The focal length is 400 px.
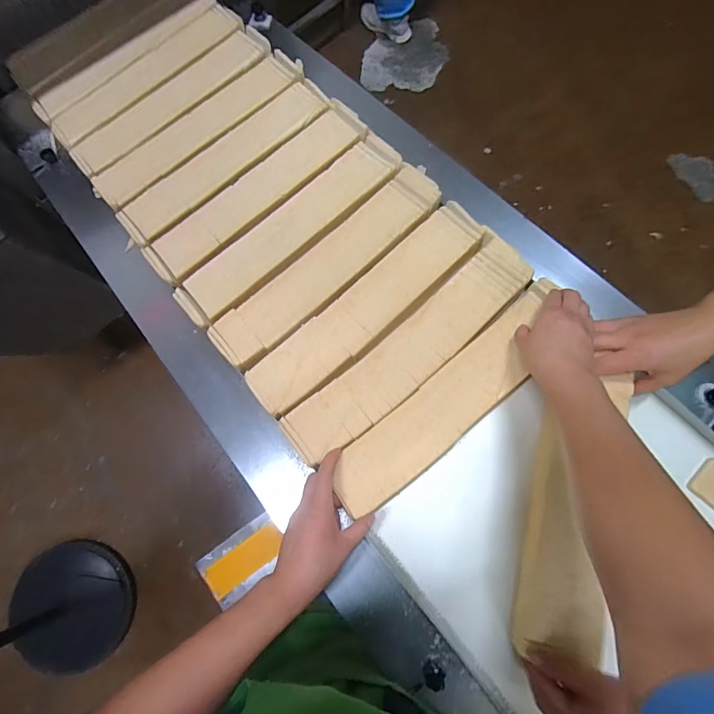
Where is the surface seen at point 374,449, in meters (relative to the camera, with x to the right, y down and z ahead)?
(0.021, 0.110, 0.481)

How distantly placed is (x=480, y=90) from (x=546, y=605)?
2.008 meters

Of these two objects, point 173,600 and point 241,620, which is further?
point 173,600

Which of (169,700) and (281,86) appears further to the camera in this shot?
(281,86)

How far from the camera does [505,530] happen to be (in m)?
0.498

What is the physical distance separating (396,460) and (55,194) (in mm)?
764

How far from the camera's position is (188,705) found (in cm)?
31.4

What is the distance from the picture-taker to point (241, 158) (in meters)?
0.643

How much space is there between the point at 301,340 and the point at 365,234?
0.587ft

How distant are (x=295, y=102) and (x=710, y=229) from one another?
179.3 centimetres

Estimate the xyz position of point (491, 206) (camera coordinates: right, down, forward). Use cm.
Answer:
(20.6, -23.0, 61.2)

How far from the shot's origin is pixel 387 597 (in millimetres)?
475

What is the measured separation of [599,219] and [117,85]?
1838 millimetres

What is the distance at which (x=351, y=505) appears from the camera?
464 mm

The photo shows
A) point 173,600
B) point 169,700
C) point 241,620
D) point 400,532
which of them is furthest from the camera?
point 173,600

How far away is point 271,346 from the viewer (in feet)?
1.757

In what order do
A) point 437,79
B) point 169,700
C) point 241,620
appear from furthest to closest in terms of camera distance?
point 437,79
point 241,620
point 169,700

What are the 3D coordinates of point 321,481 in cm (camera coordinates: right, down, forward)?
(-4.0, 13.8, 44.3)

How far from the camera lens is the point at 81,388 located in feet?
5.125

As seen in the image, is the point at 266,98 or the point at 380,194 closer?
the point at 380,194

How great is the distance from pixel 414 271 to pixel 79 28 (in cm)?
82.5

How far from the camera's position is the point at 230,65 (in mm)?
706

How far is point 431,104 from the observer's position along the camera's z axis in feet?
6.005
